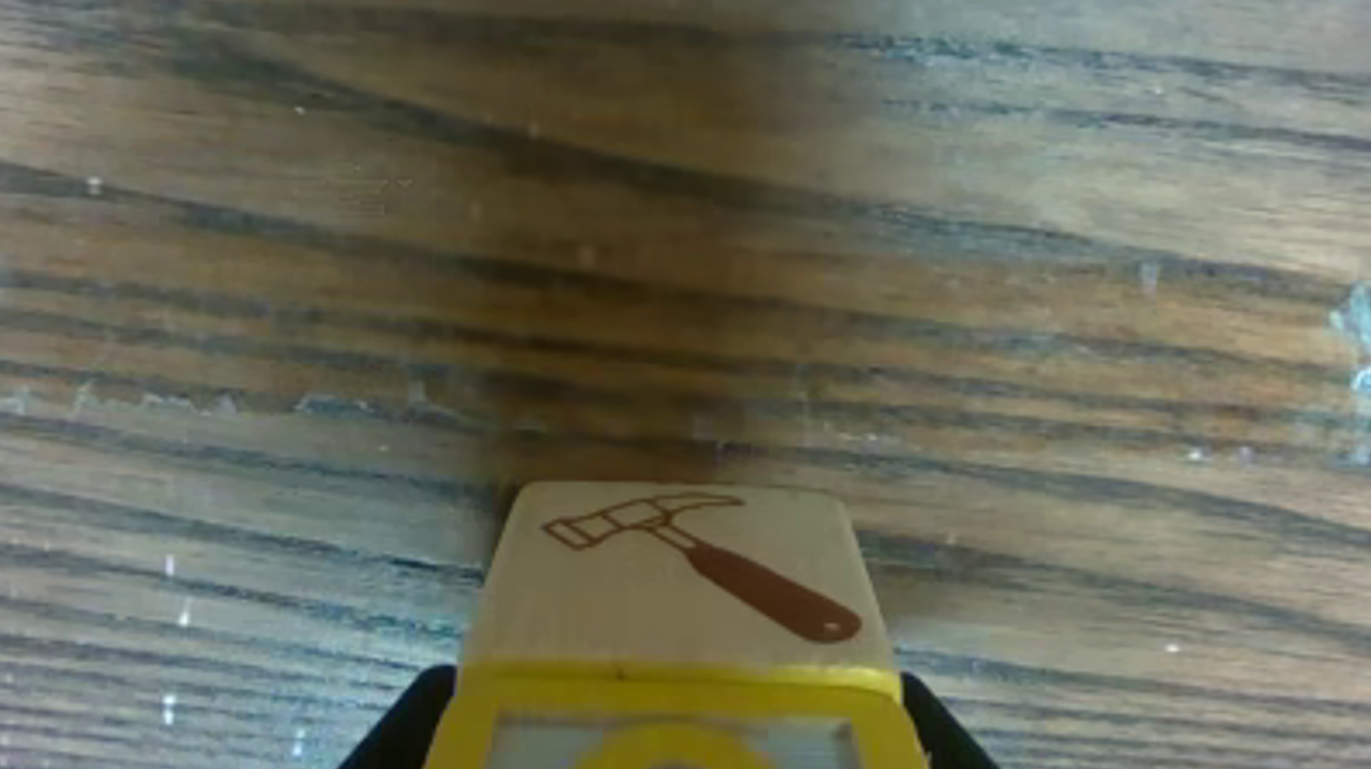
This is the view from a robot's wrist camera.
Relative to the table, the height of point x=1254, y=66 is 0.0 centimeters.
